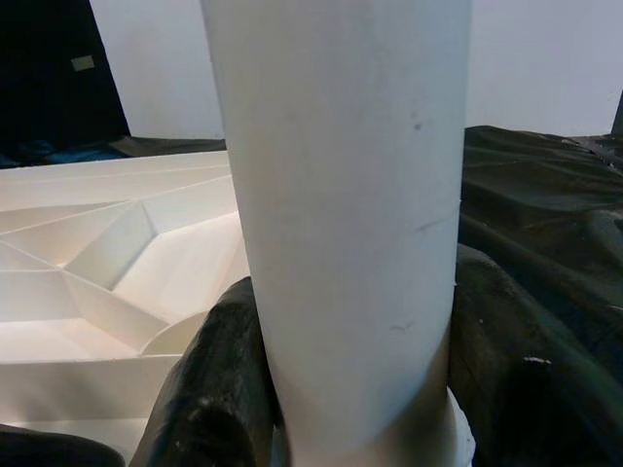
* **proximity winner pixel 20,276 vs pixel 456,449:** pixel 456,449
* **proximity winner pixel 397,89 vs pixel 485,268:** pixel 397,89
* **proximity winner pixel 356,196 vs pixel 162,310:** pixel 356,196
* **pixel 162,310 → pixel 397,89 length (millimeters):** 202
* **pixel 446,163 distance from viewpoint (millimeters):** 55
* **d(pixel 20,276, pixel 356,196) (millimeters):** 242
